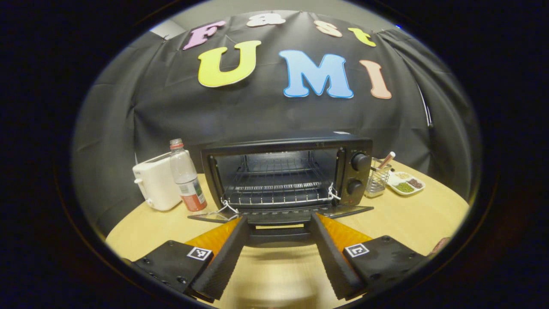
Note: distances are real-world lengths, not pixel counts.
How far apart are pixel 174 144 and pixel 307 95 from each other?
1.767 feet

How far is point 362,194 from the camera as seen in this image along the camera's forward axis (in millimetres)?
253

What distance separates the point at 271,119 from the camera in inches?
21.93

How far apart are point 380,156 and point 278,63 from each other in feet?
2.50

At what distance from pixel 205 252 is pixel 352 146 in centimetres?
26.6

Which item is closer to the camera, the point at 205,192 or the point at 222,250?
the point at 222,250

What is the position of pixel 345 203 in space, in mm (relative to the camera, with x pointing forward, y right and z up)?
(260, 157, -116)

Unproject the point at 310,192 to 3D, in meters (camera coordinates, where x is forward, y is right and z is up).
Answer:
(0.341, 0.095, -0.104)

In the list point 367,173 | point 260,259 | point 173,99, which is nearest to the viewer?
point 260,259

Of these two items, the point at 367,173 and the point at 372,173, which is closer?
the point at 367,173

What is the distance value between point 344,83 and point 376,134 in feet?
1.11

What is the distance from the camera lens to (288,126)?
563 mm

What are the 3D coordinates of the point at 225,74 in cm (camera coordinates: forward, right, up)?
(49.5, -22.4, 43.0)

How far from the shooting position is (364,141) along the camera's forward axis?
0.723ft

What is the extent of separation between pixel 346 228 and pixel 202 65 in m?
0.83

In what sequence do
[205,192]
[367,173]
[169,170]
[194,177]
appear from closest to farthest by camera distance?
[367,173], [194,177], [169,170], [205,192]

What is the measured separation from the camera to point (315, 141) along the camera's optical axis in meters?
0.23

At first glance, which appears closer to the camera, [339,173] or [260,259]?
[260,259]

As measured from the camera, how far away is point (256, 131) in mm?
570

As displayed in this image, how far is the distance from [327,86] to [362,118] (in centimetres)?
24.5

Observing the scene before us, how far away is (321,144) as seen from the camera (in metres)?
0.23

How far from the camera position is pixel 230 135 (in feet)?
1.87

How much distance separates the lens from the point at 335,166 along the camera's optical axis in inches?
9.89
